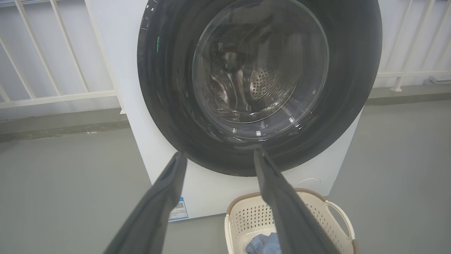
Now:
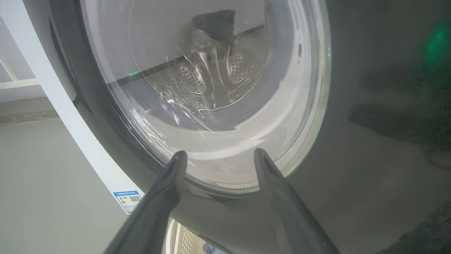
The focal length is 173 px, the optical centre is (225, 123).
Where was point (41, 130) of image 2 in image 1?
[59, 146]
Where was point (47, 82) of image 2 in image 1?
[129, 99]
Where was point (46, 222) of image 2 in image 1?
[83, 234]
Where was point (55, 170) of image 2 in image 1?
[83, 185]
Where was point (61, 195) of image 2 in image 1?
[94, 208]
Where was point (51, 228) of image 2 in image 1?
[90, 239]
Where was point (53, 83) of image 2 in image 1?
[135, 100]
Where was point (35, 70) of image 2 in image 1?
[121, 89]
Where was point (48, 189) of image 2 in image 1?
[80, 203]
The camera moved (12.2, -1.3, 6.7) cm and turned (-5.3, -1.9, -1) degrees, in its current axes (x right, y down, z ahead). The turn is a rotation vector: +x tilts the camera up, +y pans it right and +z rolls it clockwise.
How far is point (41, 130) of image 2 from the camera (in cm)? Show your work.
In image 1: (59, 146)
Lens distortion: too large to triangulate
Depth ~ 93.8 cm
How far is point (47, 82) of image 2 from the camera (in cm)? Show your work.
In image 1: (129, 99)
Lens distortion: too large to triangulate
Depth ~ 27.7 cm
